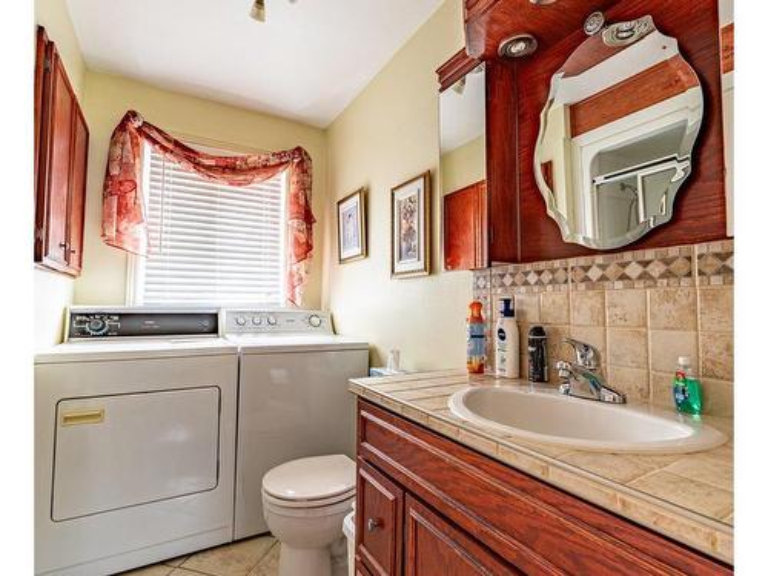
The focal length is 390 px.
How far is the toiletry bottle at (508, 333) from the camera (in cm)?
132.0
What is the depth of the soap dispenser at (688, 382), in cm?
87.2
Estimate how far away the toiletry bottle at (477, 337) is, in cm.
142.1
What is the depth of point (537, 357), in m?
1.229
